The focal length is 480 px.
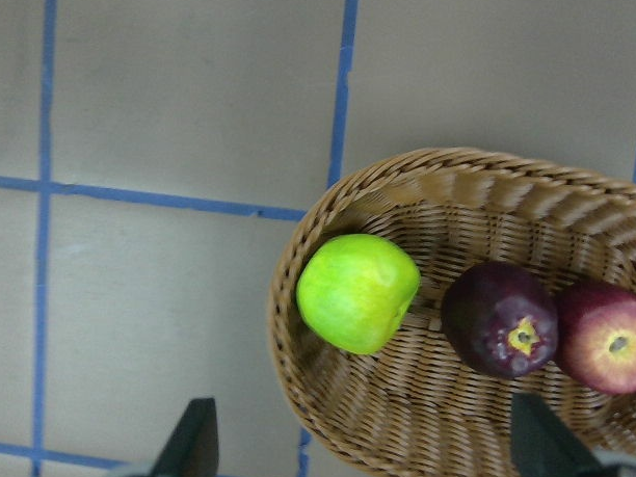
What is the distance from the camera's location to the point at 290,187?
0.39 metres

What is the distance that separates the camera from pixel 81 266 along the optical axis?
0.41 meters

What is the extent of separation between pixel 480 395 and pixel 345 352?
115 mm

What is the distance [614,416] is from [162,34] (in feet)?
1.55

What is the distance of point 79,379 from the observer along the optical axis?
0.42 meters

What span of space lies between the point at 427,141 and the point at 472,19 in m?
0.10

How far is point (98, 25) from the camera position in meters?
0.38

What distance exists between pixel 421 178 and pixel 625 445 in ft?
0.87

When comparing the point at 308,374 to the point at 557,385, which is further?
the point at 557,385

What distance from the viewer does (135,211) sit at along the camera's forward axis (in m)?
0.40

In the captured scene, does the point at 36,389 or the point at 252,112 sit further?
the point at 36,389

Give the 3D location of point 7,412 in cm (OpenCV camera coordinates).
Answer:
(-27.7, 15.5, 43.4)

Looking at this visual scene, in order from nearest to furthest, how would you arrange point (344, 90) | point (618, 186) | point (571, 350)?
point (618, 186)
point (571, 350)
point (344, 90)

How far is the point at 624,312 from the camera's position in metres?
0.34

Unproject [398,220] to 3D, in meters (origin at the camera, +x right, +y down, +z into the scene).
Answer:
(0.064, -0.014, 0.383)

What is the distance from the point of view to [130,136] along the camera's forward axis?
0.39 meters

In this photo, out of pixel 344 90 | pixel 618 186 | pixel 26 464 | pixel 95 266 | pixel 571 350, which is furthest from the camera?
pixel 26 464

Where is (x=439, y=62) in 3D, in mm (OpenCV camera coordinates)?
(94, -137, 373)

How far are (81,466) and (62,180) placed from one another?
0.835ft

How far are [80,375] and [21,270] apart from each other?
0.340 feet

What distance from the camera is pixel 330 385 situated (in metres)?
0.38

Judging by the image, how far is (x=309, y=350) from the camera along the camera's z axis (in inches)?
14.41

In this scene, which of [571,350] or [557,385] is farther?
[557,385]
